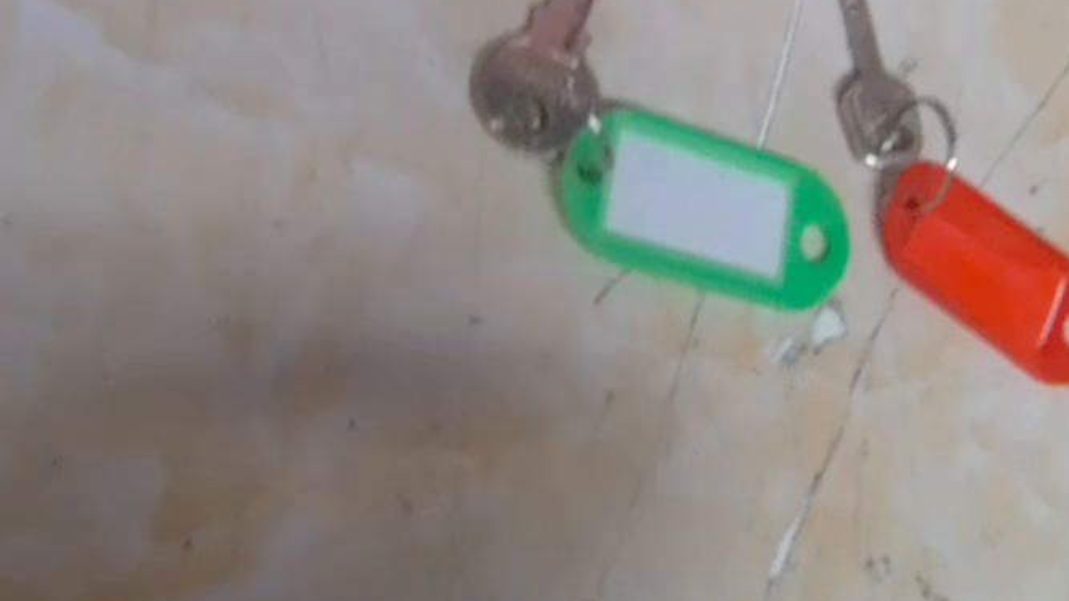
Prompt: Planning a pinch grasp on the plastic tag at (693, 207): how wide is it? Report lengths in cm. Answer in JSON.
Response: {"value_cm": 2.2}

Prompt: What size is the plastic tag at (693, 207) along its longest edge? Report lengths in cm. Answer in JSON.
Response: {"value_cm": 4.8}

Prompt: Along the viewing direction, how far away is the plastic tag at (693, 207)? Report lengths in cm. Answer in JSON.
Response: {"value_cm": 16.3}

